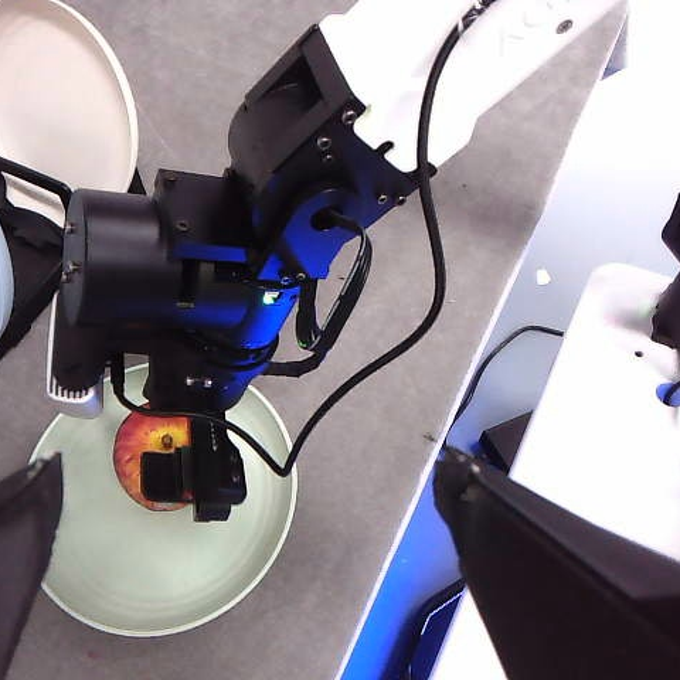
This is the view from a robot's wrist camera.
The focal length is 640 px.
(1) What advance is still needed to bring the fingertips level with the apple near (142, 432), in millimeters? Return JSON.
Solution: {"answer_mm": 267}
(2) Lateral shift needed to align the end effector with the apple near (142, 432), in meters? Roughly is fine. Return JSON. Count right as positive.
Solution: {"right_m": -0.07}
